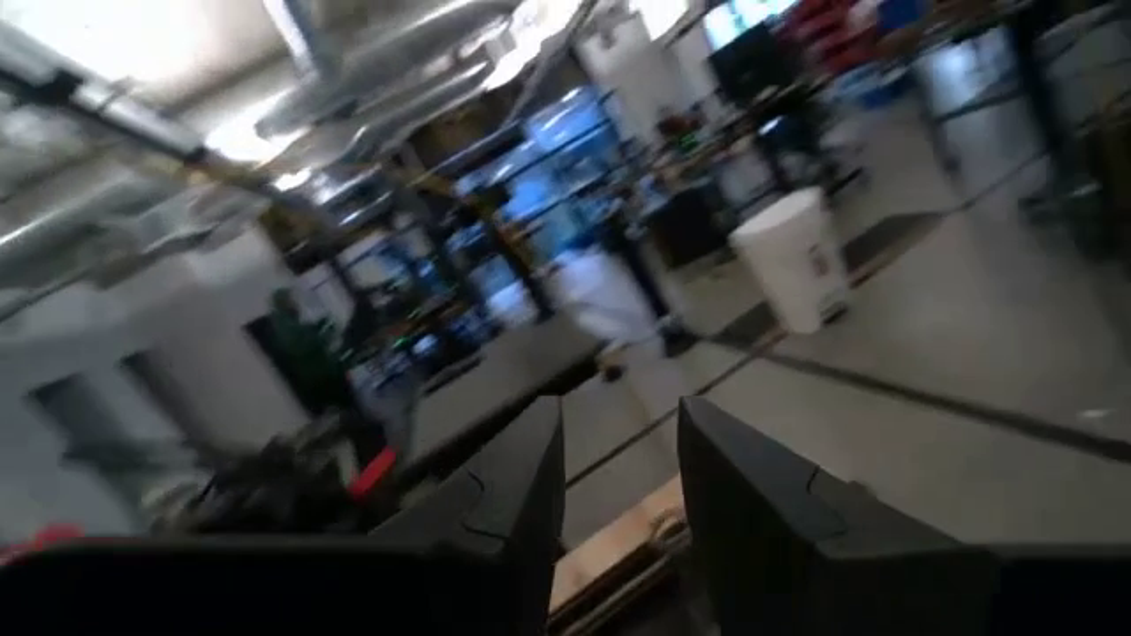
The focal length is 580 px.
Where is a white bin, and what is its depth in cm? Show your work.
Location: (783, 241)
Endpoints: (769, 207), (835, 311)
Apparent size = sqrt((835 - 769)^2 + (311 - 207)^2) = 123 px
Physical size ≈ 61.9 cm
Distance from the camera = focal length * physical size / apparent size = 580 * 61.9 / 123 = 291.9 cm
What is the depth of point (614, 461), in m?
2.737
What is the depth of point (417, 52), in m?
4.597
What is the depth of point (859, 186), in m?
4.502
